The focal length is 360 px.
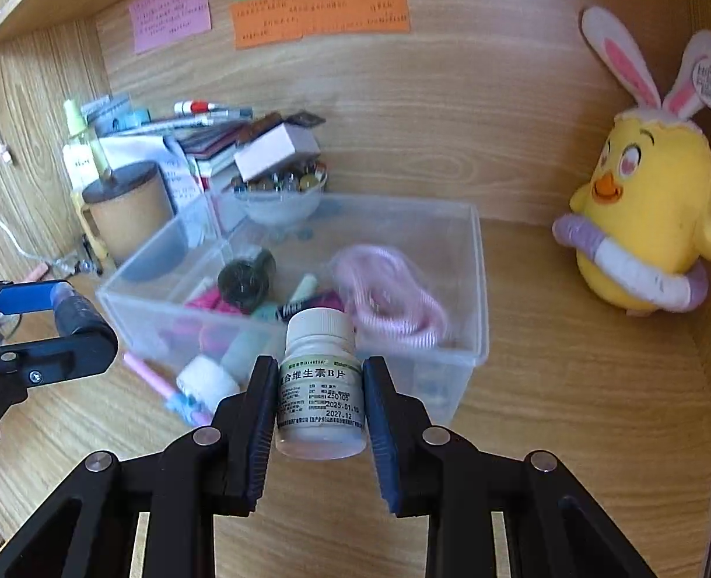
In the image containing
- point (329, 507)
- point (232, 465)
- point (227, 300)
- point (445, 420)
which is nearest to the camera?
point (232, 465)

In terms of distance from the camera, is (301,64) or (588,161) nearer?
(588,161)

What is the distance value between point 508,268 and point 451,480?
0.300m

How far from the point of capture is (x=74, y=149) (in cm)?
29.5

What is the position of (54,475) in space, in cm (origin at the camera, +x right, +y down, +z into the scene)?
(-21.6, 14.2, 16.9)

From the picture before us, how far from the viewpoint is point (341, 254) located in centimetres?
29.3

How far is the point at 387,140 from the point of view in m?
0.380

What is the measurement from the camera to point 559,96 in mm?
287

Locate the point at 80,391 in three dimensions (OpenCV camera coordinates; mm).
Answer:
(-230, 90, 232)

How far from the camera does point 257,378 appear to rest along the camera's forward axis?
103 mm

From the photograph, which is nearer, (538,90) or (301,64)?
(538,90)

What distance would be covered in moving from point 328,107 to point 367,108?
0.046 m

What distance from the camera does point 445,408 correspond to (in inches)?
7.91

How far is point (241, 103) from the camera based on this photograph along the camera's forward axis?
397mm

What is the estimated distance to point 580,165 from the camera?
32.3 centimetres

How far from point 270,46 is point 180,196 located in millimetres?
207

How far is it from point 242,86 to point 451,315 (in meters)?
0.360

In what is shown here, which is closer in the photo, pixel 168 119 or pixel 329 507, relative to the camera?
pixel 329 507

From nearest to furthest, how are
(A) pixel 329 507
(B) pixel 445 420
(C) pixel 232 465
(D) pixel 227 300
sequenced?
(C) pixel 232 465 < (A) pixel 329 507 < (B) pixel 445 420 < (D) pixel 227 300

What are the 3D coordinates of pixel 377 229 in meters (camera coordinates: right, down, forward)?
(0.019, -0.052, 0.312)

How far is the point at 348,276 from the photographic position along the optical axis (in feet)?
0.859

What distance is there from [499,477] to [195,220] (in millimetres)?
324

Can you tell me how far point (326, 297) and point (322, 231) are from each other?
0.083 m
